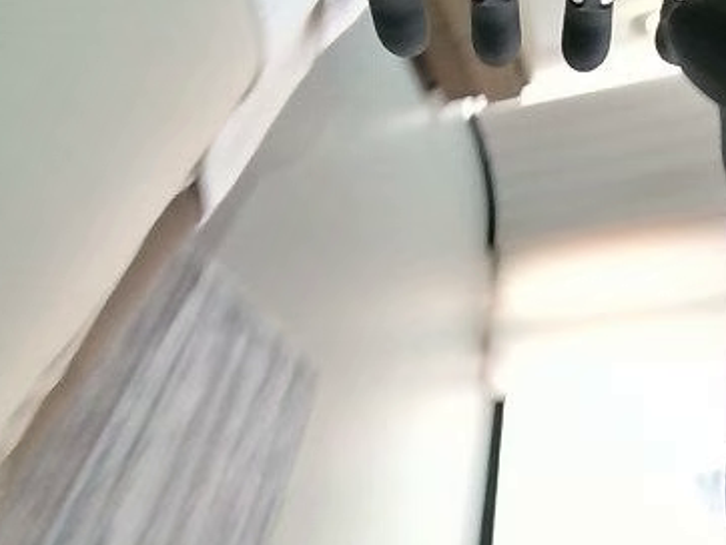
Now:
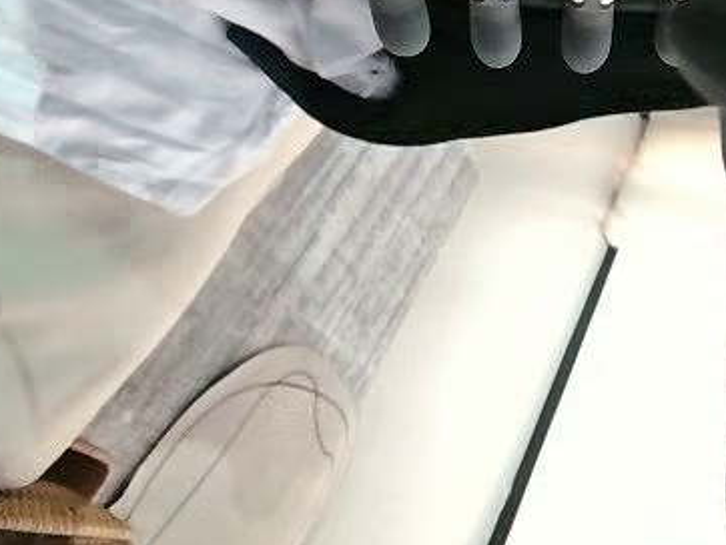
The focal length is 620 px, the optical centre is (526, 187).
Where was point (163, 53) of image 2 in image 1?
out of view
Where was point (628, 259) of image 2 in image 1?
[517, 402]
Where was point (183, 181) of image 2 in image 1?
out of view
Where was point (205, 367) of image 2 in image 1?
out of view
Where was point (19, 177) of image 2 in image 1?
out of view
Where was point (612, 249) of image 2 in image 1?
[498, 403]
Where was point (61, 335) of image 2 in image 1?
out of view
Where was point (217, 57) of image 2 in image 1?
out of view
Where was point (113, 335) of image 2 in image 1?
out of view
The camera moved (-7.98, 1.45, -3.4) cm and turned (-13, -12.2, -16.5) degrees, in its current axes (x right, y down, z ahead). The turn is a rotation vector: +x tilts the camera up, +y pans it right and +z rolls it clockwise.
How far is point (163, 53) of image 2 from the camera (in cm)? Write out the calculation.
In image 1: out of view, so can't triangulate
Depth ≈ 27.5 cm
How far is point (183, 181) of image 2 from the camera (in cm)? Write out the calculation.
In image 1: out of view, so can't triangulate
Depth ≈ 31.4 cm
